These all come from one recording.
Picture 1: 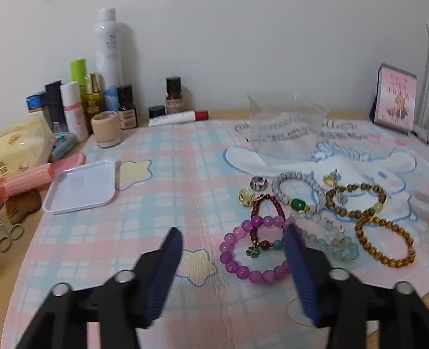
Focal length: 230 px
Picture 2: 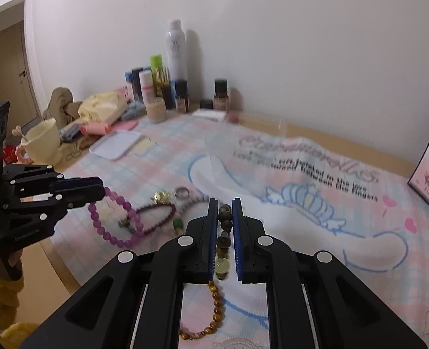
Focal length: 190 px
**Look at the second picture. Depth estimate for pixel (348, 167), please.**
About 283 mm.

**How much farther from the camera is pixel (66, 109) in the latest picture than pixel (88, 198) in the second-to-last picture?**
411 mm.

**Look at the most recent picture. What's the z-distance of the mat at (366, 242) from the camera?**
About 180 mm.

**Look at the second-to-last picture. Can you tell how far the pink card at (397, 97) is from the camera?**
About 398 mm.

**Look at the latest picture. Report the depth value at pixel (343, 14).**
About 212 mm.

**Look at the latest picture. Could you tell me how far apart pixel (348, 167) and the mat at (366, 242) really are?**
About 150 mm.

